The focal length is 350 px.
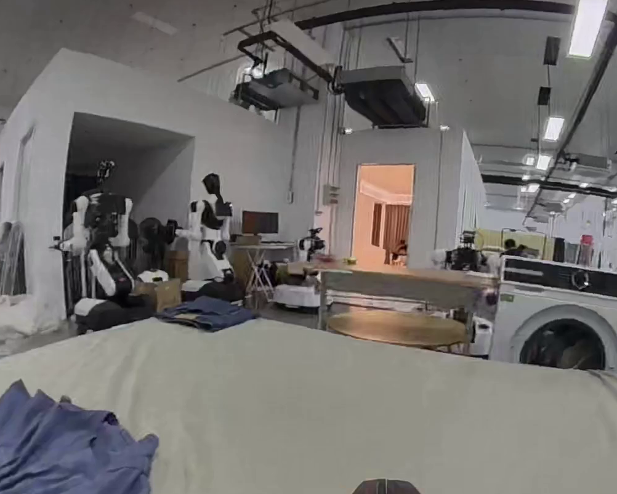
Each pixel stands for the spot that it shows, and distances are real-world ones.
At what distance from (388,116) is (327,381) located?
5.98m

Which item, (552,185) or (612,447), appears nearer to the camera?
(612,447)

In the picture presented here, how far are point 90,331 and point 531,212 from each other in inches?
337.31

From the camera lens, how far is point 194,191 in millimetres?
5071

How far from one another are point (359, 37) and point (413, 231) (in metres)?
4.04

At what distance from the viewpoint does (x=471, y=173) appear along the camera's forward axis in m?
6.69

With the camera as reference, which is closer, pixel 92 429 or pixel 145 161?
pixel 92 429

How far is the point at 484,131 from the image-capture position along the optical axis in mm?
7964

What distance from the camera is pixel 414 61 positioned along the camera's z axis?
712.9cm

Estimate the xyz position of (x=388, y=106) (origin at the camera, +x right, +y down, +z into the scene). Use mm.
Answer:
(1191, -2344, 5433)

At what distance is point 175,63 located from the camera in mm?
6453

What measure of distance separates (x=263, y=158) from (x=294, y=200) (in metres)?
0.94

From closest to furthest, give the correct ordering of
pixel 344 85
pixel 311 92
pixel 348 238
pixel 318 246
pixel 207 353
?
pixel 207 353
pixel 318 246
pixel 344 85
pixel 311 92
pixel 348 238

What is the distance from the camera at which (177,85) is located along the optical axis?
4.67 meters

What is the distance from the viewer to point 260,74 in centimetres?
567.2

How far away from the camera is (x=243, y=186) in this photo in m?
5.87

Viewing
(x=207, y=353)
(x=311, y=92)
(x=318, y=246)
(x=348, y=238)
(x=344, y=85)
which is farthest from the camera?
(x=348, y=238)

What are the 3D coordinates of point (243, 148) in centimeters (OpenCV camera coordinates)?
(-112.4, -168.2, 585.7)

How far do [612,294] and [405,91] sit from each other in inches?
192.29

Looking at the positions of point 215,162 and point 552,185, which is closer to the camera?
point 215,162

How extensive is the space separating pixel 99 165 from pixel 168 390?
2907mm

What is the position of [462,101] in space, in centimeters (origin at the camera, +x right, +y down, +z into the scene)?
(373.6, -397.8, 819.1)

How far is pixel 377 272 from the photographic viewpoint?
4.791ft
